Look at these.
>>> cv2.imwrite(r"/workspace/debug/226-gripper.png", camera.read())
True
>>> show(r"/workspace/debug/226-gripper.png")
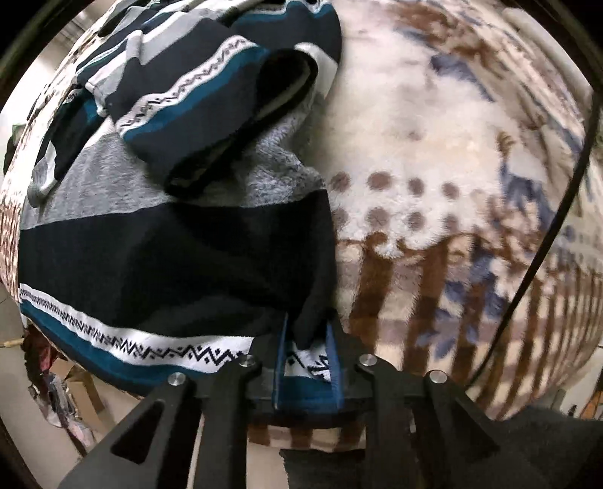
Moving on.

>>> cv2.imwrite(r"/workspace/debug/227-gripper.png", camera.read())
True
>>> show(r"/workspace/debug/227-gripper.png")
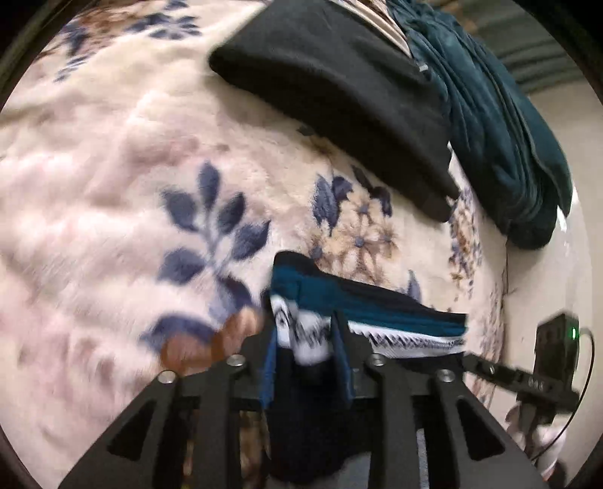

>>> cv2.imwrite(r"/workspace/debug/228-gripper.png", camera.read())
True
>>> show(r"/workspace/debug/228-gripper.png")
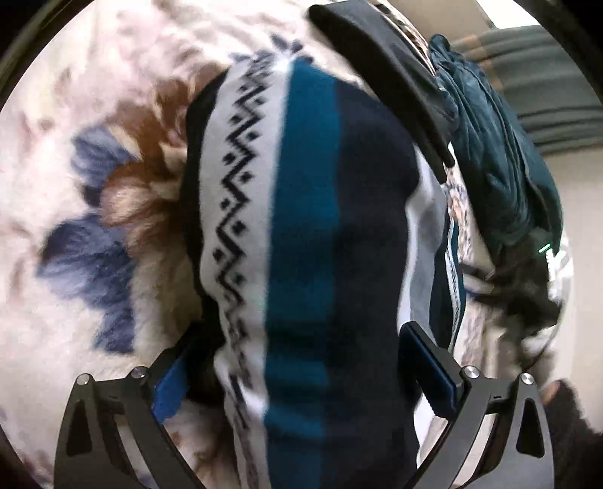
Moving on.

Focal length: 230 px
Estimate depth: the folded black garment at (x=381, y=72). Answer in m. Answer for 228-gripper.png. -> 0.200
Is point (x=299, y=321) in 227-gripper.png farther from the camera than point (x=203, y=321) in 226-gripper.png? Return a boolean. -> true
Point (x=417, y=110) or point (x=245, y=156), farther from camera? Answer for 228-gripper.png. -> point (x=417, y=110)
